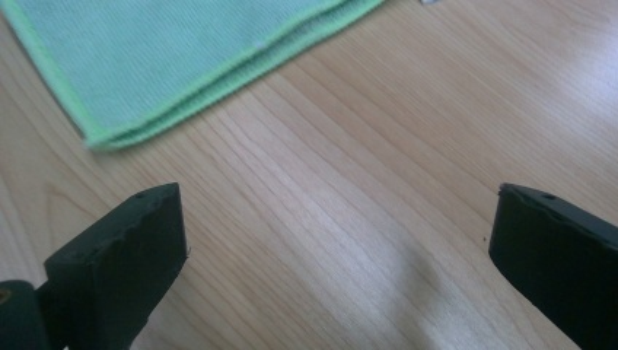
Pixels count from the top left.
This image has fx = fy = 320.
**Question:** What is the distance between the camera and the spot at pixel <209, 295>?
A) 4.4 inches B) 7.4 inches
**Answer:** A

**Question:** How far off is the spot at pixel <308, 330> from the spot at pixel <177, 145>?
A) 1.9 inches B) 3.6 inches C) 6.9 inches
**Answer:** B

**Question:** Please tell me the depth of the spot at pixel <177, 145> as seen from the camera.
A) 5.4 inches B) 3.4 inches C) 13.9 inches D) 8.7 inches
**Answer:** A

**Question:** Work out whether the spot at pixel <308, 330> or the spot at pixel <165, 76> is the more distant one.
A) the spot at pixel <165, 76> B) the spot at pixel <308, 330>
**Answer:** A

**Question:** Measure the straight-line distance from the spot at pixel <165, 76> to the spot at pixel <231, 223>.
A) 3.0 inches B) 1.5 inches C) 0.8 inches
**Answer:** A

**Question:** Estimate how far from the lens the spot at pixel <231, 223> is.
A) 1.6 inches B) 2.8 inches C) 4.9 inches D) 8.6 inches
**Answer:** C

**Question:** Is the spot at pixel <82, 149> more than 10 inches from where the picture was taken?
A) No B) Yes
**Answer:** A

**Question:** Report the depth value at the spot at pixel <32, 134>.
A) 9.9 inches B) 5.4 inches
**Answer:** B

